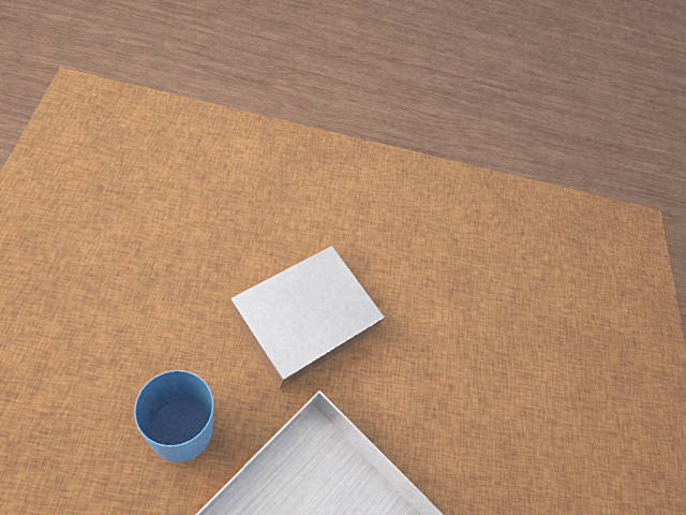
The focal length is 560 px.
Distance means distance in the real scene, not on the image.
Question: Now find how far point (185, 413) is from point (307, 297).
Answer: 18.3 cm

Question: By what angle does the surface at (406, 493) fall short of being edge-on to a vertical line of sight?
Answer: 1°

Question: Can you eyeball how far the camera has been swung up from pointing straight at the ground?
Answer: 31°

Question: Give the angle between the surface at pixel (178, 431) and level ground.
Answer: 0°

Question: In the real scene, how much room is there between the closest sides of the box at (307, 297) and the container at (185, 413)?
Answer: 7.8 cm

